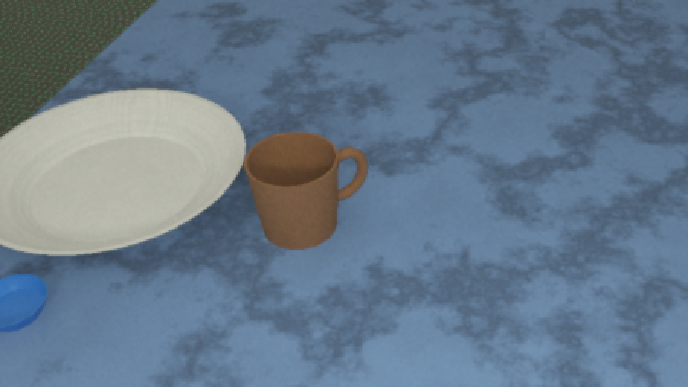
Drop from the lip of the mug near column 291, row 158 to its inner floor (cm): 7
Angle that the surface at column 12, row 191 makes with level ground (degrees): 34
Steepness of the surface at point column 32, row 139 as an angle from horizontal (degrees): 35
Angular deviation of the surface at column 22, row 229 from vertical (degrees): 56
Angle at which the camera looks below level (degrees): 40
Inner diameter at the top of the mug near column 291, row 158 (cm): 7
